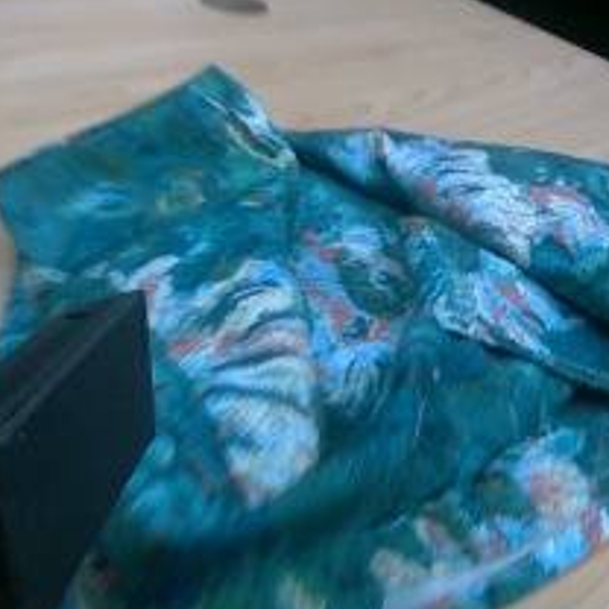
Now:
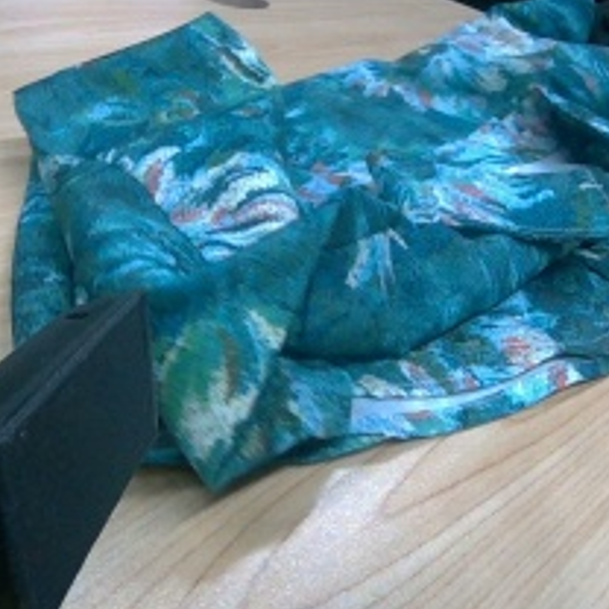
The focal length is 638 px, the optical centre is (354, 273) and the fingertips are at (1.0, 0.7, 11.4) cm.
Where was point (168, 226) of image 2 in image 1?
[165, 362]
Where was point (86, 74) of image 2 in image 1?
[72, 155]
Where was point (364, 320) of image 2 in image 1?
[380, 483]
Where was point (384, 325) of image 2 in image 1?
[400, 485]
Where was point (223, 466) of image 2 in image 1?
out of view
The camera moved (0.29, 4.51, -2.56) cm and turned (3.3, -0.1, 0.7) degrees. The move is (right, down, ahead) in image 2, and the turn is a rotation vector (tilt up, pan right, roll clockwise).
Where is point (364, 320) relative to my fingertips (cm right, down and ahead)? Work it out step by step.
Same point in image 1: (380, 483)
Lens distortion: small
With the camera's turn undone = (380, 483) rotated by (-3.3, 0.1, -0.7) degrees = (385, 524)
Disparity in y = 524 - 320 = 204 px
Pixels from centre = 524 - 273 = 251 px
Depth = (focal length * move down - pixels from centre * move ahead) / disparity = (638 * 4.51 - 251 * (-2.56)) / 204 = (2877.38 - (-642.56)) / 204 = 3519.94 / 204 = 17.3 cm
Right of the camera = (x - centre x) * depth / focal length = (364 - 354) * 17.3 / 638 = 0.3 cm
Down from the camera = (y - centre y) * depth / focal length = (320 - 273) * 17.3 / 638 = 1.3 cm
Offset = (right, down, depth) - fingertips = (0.3, 1.3, 17.3) - (1.0, 0.7, 11.4) = (-0.7, 0.6, 5.9) cm
Between the fingers? no
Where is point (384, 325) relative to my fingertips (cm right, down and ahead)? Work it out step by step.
Same point in image 1: (400, 485)
Lens distortion: small
With the camera's turn undone = (400, 485) rotated by (-3.3, 0.1, -0.7) degrees = (405, 526)
Disparity in y = 526 - 325 = 201 px
Pixels from centre = 526 - 273 = 253 px
Depth = (focal length * move down - pixels from centre * move ahead) / disparity = (638 * 4.51 - 253 * (-2.56)) / 201 = (2877.38 - (-647.68)) / 201 = 3525.06 / 201 = 17.5 cm
Right of the camera = (x - centre x) * depth / focal length = (384 - 354) * 17.5 / 638 = 0.8 cm
Down from the camera = (y - centre y) * depth / focal length = (325 - 273) * 17.5 / 638 = 1.4 cm
Offset = (right, down, depth) - fingertips = (0.8, 1.4, 17.5) - (1.0, 0.7, 11.4) = (-0.2, 0.7, 6.1) cm
Between the fingers? no
